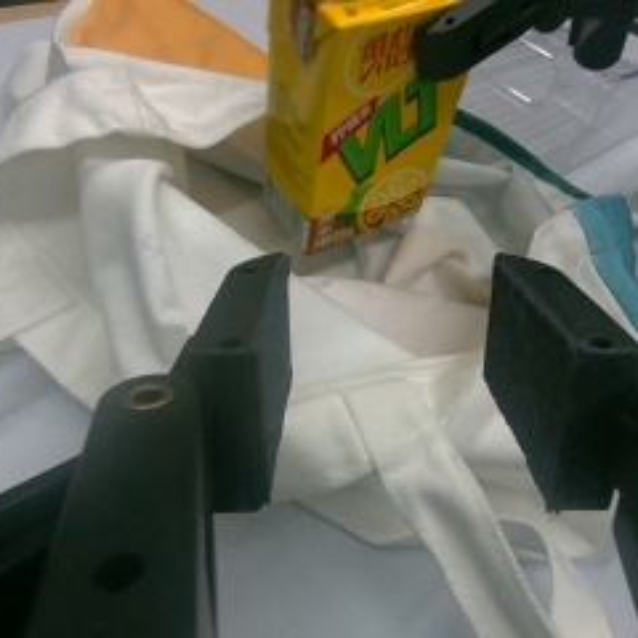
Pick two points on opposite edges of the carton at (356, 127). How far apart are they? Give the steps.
Real span ≈ 7.3 cm
Edges: (267, 127), (447, 127)
Span in the image = 447 - 267 = 180 px
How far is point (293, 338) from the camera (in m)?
0.20
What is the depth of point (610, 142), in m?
0.45
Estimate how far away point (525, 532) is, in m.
0.20
